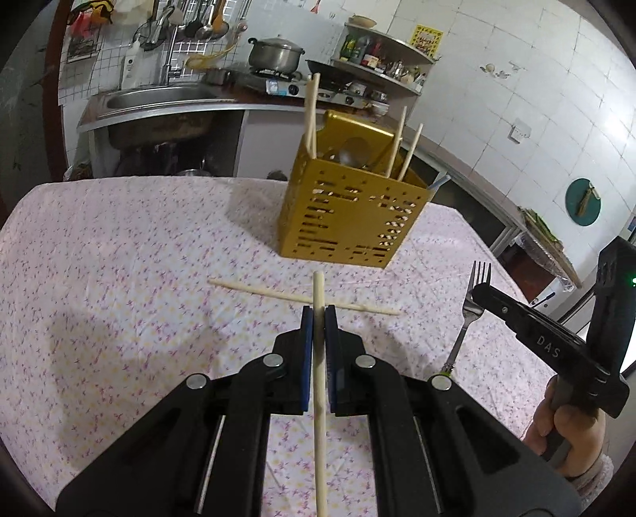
Q1. What's the depth of the spot at pixel (272, 294) in this frame in inches? Roughly is fine.
A1. Maybe 10 inches.

Q2. Distance from camera: which is greater, the spot at pixel (462, 149) or the spot at pixel (340, 107)?
A2. Probably the spot at pixel (462, 149).

Q3. What's the distance to the spot at pixel (344, 199) from the camera position in inches? Roughly is fine.
A3. Around 10 inches.

Q4. does the spot at pixel (122, 204) exceed 7.4 inches in distance from the camera
Write 1 for yes and 0 for no.
A4. 1

